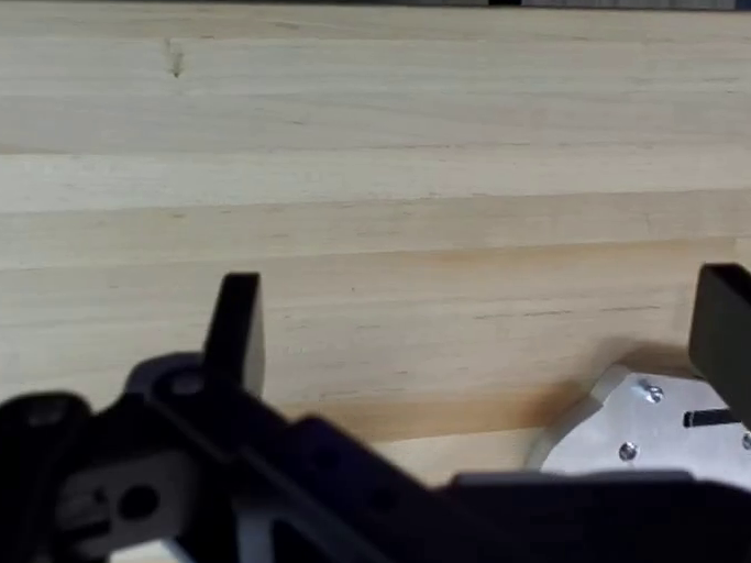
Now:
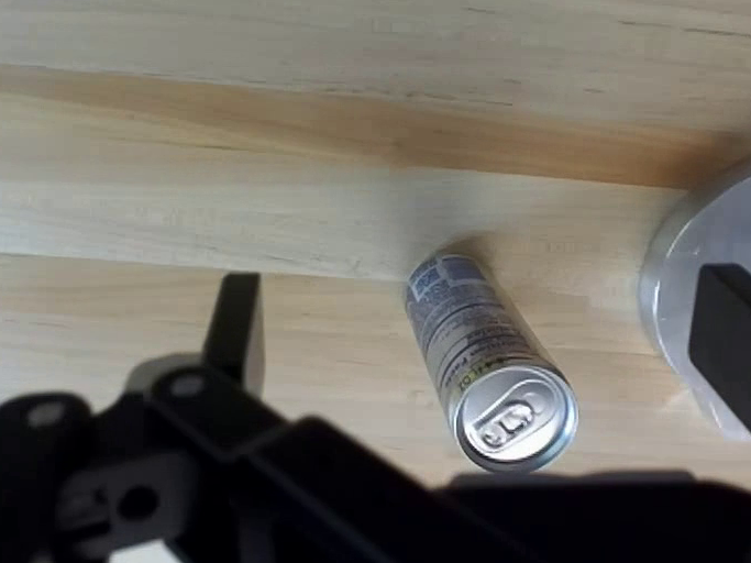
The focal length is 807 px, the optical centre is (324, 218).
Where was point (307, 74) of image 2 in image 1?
hidden
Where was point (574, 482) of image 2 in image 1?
on the gripper
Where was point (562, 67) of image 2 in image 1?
[436, 355]
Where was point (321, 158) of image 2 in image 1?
hidden
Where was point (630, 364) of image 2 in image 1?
hidden
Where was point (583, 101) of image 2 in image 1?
[455, 377]
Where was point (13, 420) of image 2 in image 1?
on the gripper
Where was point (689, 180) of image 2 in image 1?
[544, 419]
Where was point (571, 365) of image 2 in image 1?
out of view
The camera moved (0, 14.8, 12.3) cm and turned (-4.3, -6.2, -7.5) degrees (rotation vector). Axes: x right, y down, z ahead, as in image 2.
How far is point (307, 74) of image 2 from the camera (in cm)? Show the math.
Same point in image 1: hidden, so can't triangulate
Depth ≈ 42.4 cm
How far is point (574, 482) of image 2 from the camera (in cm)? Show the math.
Same point in image 1: it moves with the camera, so can't triangulate
Depth ≈ 9.9 cm
